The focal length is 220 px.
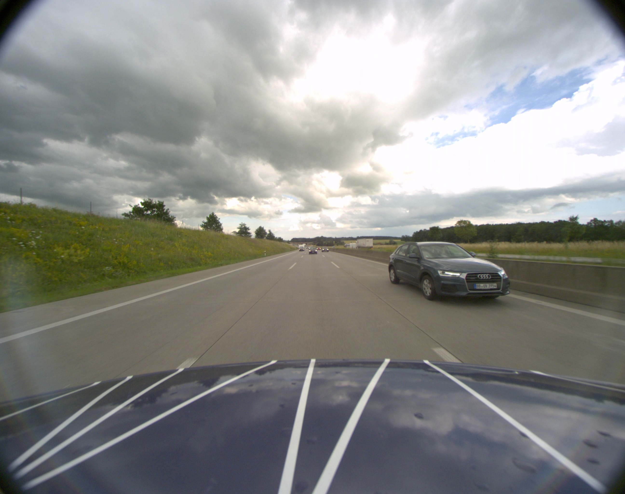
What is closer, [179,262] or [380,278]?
[380,278]

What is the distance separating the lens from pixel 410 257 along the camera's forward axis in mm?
8657

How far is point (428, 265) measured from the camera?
8733 mm

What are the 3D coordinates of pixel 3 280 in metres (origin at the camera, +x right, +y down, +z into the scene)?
(-12.89, 1.27, 9.13)

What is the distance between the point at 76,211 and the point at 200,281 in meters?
17.3

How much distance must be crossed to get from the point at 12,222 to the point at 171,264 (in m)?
8.69

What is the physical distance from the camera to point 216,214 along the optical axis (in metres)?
59.4

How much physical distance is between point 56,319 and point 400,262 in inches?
419

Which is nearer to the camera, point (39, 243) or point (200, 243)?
point (39, 243)

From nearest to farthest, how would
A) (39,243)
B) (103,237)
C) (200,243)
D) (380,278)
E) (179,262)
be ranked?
(380,278) → (39,243) → (103,237) → (179,262) → (200,243)

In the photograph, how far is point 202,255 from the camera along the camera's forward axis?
84.0 feet

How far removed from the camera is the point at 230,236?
51753mm

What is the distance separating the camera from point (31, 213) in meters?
15.6

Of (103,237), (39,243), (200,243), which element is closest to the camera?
(39,243)

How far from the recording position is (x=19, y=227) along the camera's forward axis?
12961mm

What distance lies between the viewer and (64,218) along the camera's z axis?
667 inches

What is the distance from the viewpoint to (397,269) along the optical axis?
28.4ft

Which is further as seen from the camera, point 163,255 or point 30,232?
point 163,255

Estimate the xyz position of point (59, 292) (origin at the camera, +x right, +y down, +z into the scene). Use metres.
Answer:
(-11.69, 1.96, 10.08)

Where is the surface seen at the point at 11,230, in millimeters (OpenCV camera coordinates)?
(-17153, -1058, 12458)

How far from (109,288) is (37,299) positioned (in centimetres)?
255

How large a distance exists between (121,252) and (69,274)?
481cm

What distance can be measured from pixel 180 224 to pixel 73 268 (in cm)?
2438
